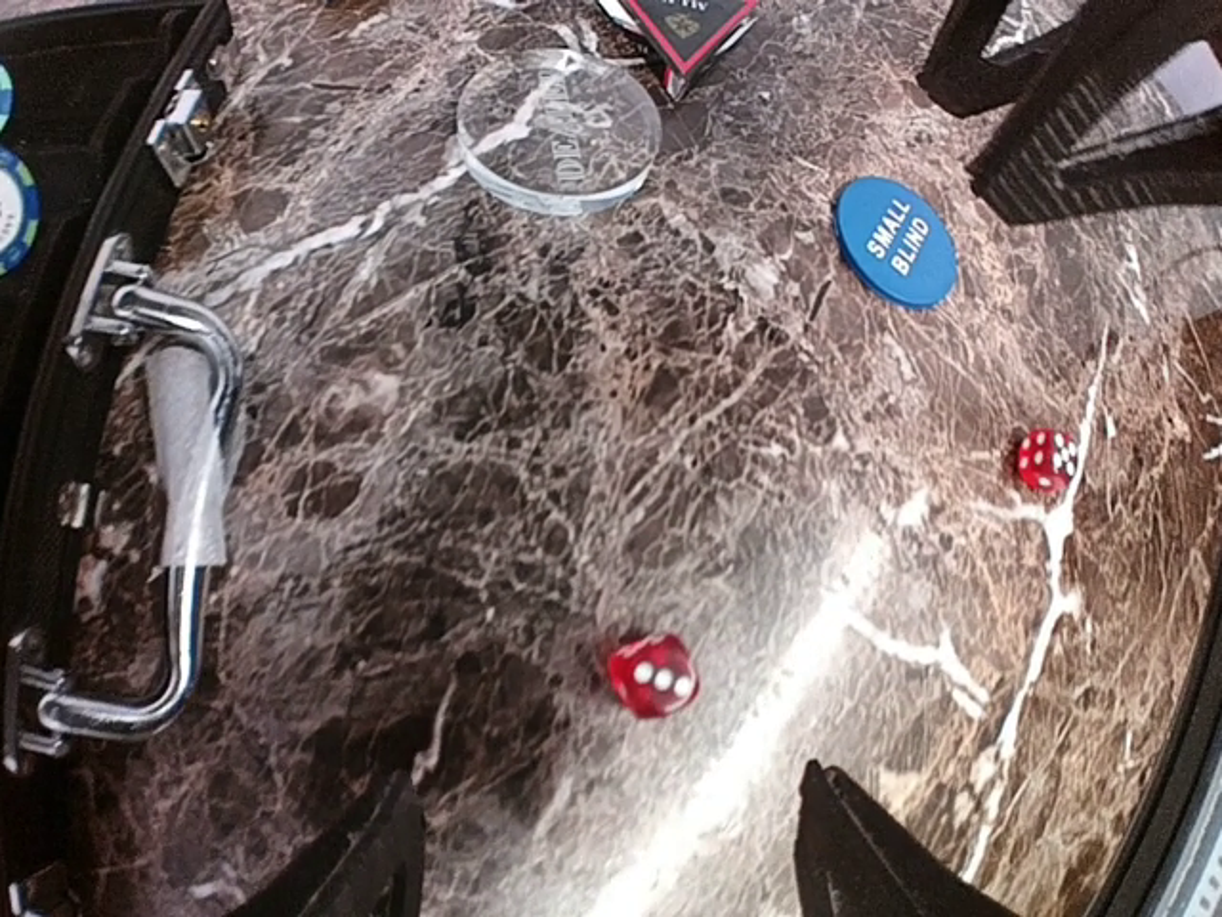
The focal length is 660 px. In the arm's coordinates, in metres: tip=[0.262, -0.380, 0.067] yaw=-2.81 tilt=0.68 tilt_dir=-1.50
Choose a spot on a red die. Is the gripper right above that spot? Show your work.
Red die: pixel (652, 673)
Going straight down, the gripper lands at: (561, 745)
Offset right in the picture ≈ 0.018 m
Offset up in the picture ≈ 0.018 m
Picture right, in the arm's axes = (cos(yaw), sin(yaw)) = (cos(-2.81), sin(-2.81)) = (-0.946, -0.326)
Picture up, in the arm's axes = (-sin(yaw), cos(yaw)) = (0.326, -0.946)
Move = offset right × picture right + offset up × picture up = 0.018 × (-0.946, -0.326) + 0.018 × (0.326, -0.946) = (-0.011, -0.023) m
New position = tip + move = (0.262, -0.380) + (-0.011, -0.023) = (0.251, -0.403) m
Distance to move = √((-0.011)² + (-0.023)²) = 0.025 m
Lined up (within 0.02 m)? 0.025 ≥ 0.02, so no
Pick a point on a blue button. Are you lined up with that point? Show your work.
Blue button: pixel (898, 247)
Going straight down, the gripper lands at: (561, 745)
Offset right in the picture ≈ 0.109 m
Offset up in the picture ≈ 0.141 m
Picture right, in the arm's axes = (cos(yaw), sin(yaw)) = (cos(-2.81), sin(-2.81)) = (-0.946, -0.326)
Picture up, in the arm's axes = (-sin(yaw), cos(yaw)) = (0.326, -0.946)
Move = offset right × picture right + offset up × picture up = 0.109 × (-0.946, -0.326) + 0.141 × (0.326, -0.946) = (-0.057, -0.169) m
New position = tip + move = (0.262, -0.380) + (-0.057, -0.169) = (0.205, -0.549) m
Distance to move = √((-0.057)² + (-0.169)²) = 0.178 m
Lined up (within 0.02 m)? 0.178 ≥ 0.02, so no
